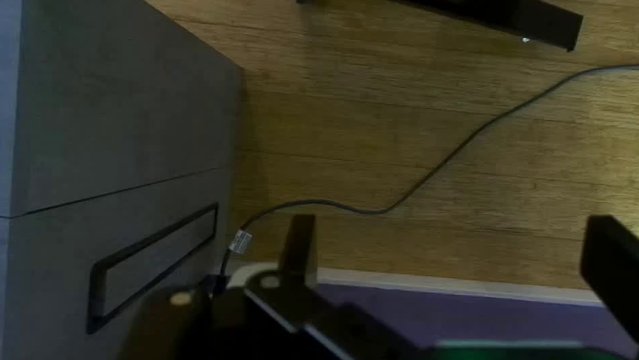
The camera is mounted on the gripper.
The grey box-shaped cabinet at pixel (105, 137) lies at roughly 55.1cm from the camera.
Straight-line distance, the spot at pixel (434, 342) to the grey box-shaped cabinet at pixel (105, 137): 57.1cm.
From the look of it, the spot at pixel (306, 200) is 116.3cm from the camera.
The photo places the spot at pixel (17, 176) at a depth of 41.7cm.
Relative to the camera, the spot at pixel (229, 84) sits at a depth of 104.3cm.
